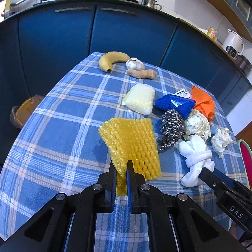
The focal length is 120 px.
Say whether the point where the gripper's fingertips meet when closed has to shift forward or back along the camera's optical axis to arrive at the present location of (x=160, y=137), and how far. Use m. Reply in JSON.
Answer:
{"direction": "forward", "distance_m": 0.067}

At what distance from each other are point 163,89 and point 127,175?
27.4 cm

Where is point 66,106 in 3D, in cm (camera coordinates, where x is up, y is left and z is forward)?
(3.5, 10.4, 18.9)

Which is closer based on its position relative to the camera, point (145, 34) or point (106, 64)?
point (106, 64)

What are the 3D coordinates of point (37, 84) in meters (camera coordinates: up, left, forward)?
(0.247, 0.503, 0.517)

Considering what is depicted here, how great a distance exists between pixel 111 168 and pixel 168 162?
0.11 m

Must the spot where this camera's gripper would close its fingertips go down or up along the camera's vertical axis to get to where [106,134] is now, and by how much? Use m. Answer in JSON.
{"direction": "up", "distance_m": 0.034}

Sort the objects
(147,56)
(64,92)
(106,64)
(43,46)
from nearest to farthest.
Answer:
(64,92) → (106,64) → (43,46) → (147,56)

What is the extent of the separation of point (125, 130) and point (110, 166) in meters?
0.04

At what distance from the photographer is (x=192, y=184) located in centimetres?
13.8

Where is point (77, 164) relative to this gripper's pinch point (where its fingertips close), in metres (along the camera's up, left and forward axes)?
(-0.006, 0.056, 0.008)

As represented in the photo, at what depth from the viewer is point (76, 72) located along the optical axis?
10.49 inches

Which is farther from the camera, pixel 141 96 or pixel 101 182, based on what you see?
pixel 141 96

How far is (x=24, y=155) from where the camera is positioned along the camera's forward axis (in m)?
0.12

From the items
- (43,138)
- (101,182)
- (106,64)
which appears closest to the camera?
(101,182)

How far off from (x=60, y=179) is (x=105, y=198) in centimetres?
8.5

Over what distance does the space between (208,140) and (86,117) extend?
0.26 m

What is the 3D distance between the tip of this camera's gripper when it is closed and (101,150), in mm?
42

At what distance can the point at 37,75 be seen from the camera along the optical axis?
47.7cm

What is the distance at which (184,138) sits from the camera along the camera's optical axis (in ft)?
0.68

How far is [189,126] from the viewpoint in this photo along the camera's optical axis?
189 mm

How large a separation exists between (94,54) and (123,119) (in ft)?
1.20

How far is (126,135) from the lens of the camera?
120mm

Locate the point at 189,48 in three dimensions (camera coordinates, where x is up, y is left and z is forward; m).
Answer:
(0.437, -0.353, 0.495)

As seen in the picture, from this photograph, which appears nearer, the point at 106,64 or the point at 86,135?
the point at 86,135

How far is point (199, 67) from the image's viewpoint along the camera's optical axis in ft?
1.99

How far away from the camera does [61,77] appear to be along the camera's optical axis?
1.761 feet
